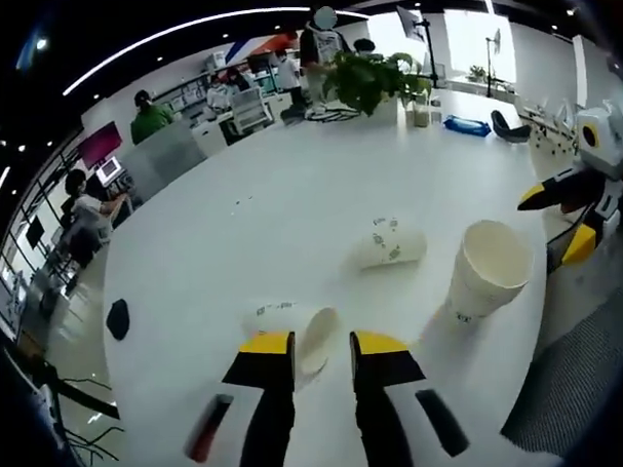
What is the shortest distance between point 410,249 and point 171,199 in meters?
0.741

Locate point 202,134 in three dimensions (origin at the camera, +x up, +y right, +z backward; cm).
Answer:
(116.7, -131.5, -217.3)

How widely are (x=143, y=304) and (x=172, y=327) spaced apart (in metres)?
0.124

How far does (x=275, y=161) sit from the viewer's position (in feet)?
2.039

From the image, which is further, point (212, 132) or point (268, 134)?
point (212, 132)

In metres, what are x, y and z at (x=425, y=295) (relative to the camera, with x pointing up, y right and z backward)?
(-0.076, 0.138, -0.231)

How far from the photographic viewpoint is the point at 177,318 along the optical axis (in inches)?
11.25

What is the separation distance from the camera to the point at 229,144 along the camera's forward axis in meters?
2.580

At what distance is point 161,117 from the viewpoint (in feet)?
4.803

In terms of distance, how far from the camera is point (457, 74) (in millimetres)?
2850

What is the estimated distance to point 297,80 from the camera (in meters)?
3.284

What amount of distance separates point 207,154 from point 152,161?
1.546 meters

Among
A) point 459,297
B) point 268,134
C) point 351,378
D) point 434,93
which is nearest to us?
point 459,297

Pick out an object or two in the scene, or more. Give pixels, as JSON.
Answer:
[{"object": "tipped paper cup", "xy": [296, 328]}]

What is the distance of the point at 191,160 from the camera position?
1.045 meters

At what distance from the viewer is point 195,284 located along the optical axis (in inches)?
13.06

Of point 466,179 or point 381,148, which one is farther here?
point 381,148

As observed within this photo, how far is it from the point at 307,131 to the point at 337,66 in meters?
0.285
